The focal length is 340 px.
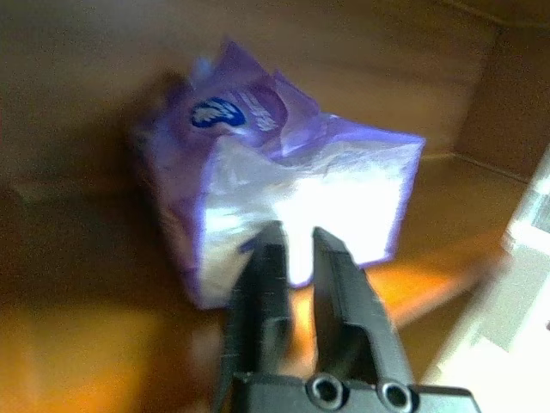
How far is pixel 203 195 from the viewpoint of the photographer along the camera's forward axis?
4.03 inches

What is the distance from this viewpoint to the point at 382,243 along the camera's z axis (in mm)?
151

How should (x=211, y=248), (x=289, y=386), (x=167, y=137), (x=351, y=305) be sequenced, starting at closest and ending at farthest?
(x=289, y=386)
(x=351, y=305)
(x=211, y=248)
(x=167, y=137)

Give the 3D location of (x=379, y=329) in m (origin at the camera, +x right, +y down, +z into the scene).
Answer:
(0.023, 0.028, 0.076)

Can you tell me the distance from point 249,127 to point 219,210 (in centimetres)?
4.2

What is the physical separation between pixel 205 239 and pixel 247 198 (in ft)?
0.062

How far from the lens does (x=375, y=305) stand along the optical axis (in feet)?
0.271

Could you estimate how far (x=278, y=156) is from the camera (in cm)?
11.7

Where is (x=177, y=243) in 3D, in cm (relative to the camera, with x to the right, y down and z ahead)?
(-3.3, 1.2, 11.6)

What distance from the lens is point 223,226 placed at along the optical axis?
0.360 feet

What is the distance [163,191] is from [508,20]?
16.47 inches

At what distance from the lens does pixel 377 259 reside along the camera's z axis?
0.152 m

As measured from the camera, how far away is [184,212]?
10.9 centimetres

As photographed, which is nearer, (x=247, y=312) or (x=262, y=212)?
(x=247, y=312)

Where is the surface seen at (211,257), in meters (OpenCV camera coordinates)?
(-0.020, 0.016, 0.109)

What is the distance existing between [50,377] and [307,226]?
0.294 feet

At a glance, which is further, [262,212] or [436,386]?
[262,212]

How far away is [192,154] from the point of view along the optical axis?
12.3 centimetres

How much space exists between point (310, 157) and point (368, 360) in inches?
2.66

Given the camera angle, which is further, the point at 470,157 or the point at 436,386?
the point at 470,157

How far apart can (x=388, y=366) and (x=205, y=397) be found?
0.046 m

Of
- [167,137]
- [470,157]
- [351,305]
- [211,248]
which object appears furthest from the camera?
[470,157]

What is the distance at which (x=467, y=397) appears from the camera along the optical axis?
63 millimetres
